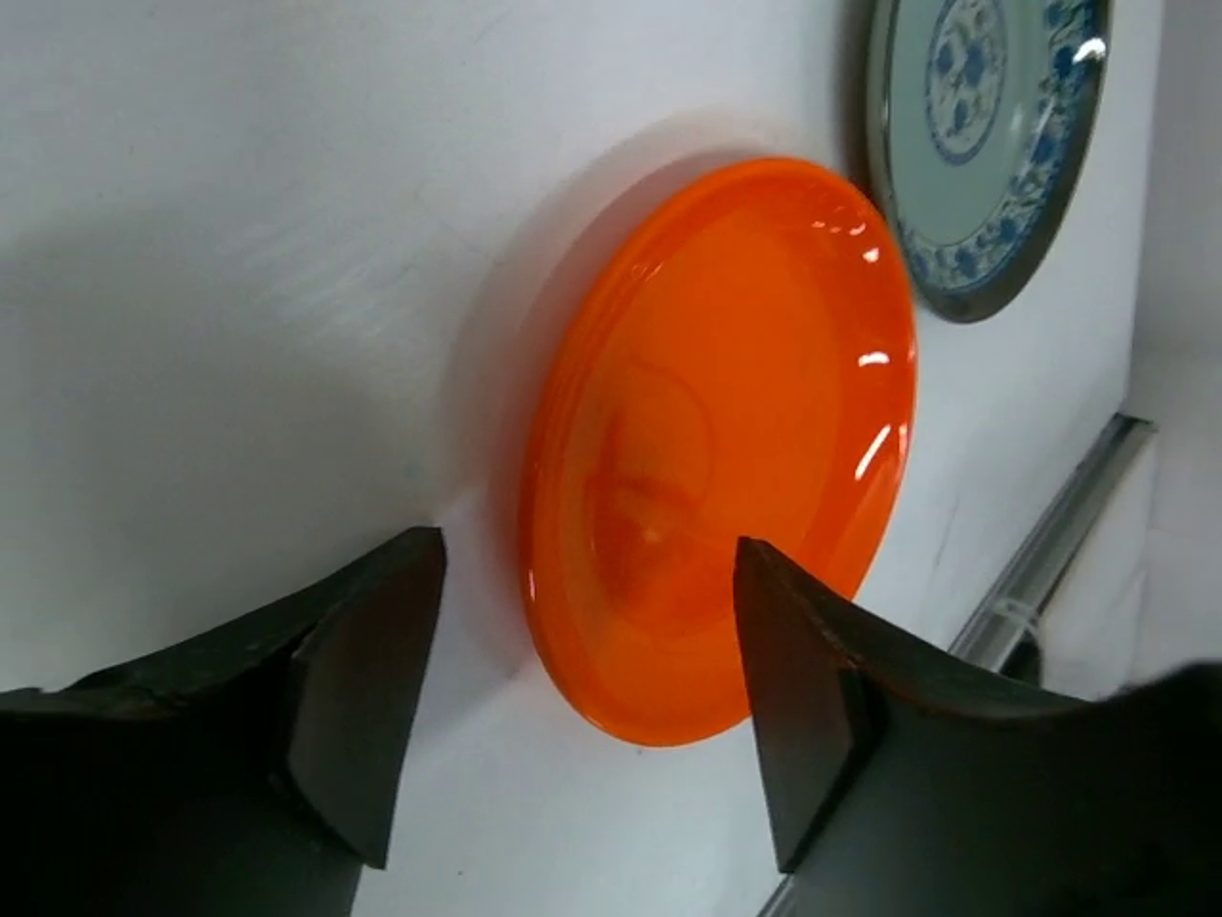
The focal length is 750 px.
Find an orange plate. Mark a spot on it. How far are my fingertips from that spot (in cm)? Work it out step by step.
Where the fingertips would meet: pixel (580, 549), depth ≈ 14.9 cm
Orange plate: pixel (728, 396), depth ≈ 20.1 cm
Forward = object depth − fingertip depth = 20.1 − 14.9 = 5.2 cm
Right of the fingertips ≈ 3.7 cm
Down from the fingertips ≈ -3.5 cm
Straight-line distance = √(forward² + right² + down²) = √(5.2² + 3.7² + (-3.5)²) = 7.3 cm
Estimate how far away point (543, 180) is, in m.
0.149
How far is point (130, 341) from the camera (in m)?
0.109
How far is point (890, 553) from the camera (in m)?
0.298
